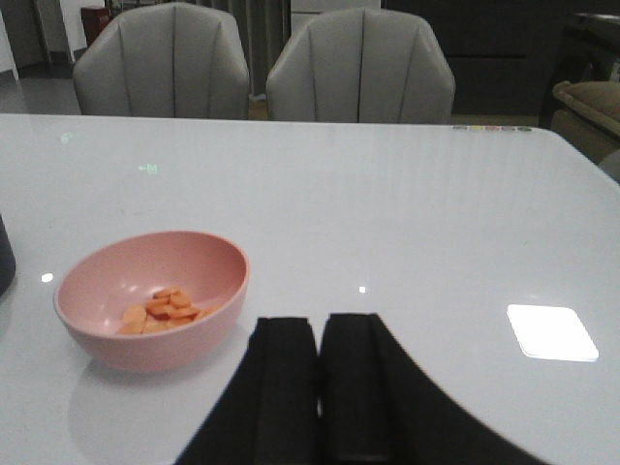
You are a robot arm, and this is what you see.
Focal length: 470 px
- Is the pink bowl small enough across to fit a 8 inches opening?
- Yep.
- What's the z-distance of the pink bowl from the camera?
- 14.8 inches.
